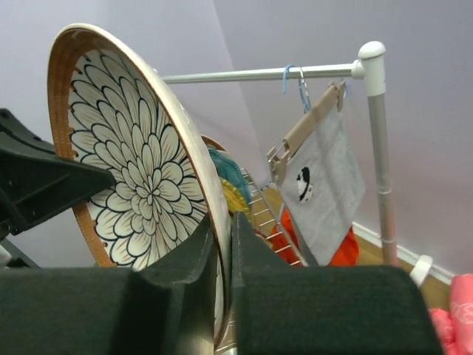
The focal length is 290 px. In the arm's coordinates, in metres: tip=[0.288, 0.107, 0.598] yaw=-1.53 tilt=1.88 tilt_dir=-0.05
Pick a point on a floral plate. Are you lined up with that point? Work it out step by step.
Floral plate: at (119, 121)
Going straight down, the gripper lands at: (226, 217)
Error right in the image ≈ -0.071 m
Error up in the image ≈ 0.084 m
Image right, in the arm's axes = (cos(yaw), sin(yaw)) = (cos(-1.53), sin(-1.53)) = (0.041, -0.999)
Image up, in the arm's axes = (-sin(yaw), cos(yaw)) = (0.999, 0.041)
Move = error right * image right + error up * image up = -0.071 * (0.041, -0.999) + 0.084 * (0.999, 0.041) = (0.081, 0.074) m
New position = tip + move = (0.288, 0.107) + (0.081, 0.074) = (0.369, 0.181) m
Length of the move = sqrt(0.081^2 + 0.074^2) = 0.110 m
Lined up (within 0.02 m)? 0.110 >= 0.02, so no
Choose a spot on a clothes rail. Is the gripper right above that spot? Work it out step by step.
Clothes rail: at (366, 69)
Going straight down, the gripper lands at: (226, 217)
Error right in the image ≈ 0.170 m
Error up in the image ≈ 0.262 m
Image right, in the arm's axes = (cos(yaw), sin(yaw)) = (cos(-1.53), sin(-1.53)) = (0.041, -0.999)
Image up, in the arm's axes = (-sin(yaw), cos(yaw)) = (0.999, 0.041)
Move = error right * image right + error up * image up = 0.170 * (0.041, -0.999) + 0.262 * (0.999, 0.041) = (0.269, -0.159) m
New position = tip + move = (0.288, 0.107) + (0.269, -0.159) = (0.557, -0.052) m
Length of the move = sqrt(0.269^2 + (-0.159)^2) = 0.312 m
Lined up (within 0.02 m)? 0.312 >= 0.02, so no
